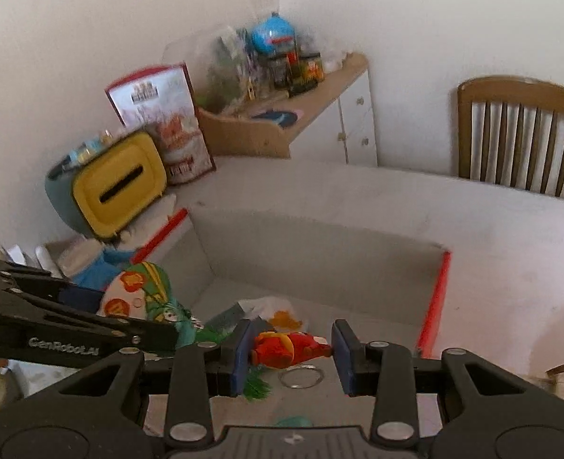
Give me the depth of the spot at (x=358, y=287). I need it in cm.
Roughly 32.6 centimetres.

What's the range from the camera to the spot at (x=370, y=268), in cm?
Roughly 30.5 centimetres.

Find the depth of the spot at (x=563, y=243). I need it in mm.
Roughly 347 millimetres.

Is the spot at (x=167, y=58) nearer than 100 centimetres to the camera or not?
Yes.

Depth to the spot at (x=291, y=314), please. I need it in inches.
Roughly 12.7 inches.

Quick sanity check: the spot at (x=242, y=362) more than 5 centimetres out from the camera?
Yes.

